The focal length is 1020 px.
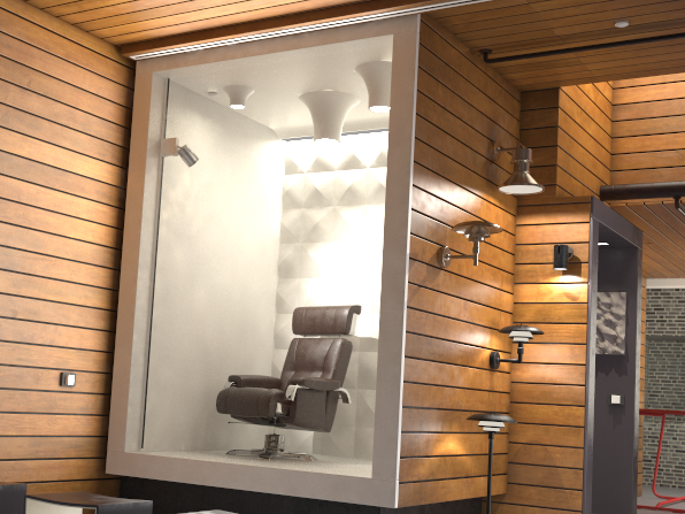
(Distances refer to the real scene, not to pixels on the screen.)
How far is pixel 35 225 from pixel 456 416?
274 cm

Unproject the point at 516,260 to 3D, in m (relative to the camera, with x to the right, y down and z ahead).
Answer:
(1.18, 0.03, 7.05)

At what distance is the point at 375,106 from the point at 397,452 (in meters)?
2.16

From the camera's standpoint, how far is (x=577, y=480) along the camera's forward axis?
6639 mm

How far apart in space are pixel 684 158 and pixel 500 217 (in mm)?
2032

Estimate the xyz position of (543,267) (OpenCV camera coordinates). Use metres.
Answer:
(1.34, 0.07, 6.96)

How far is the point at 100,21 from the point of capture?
6.13m

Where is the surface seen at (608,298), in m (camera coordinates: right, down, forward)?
(2.03, 0.32, 7.99)

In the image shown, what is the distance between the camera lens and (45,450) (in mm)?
5891

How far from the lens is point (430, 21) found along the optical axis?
5874 mm

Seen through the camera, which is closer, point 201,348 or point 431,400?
point 431,400

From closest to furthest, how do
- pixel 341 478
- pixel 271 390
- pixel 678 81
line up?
pixel 341 478, pixel 271 390, pixel 678 81

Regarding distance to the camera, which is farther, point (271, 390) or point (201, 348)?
point (201, 348)

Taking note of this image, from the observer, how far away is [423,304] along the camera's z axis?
5.71 m

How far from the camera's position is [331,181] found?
307 inches

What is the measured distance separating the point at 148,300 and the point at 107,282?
0.29 meters

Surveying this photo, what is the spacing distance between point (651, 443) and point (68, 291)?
33.2 ft

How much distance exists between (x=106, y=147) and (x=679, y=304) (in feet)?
32.4

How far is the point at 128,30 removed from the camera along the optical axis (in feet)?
20.6

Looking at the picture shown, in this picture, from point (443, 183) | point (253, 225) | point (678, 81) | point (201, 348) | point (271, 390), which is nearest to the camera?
point (443, 183)

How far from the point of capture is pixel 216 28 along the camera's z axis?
20.3 feet

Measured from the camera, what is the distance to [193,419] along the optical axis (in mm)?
6884

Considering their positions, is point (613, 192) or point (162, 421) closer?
point (162, 421)
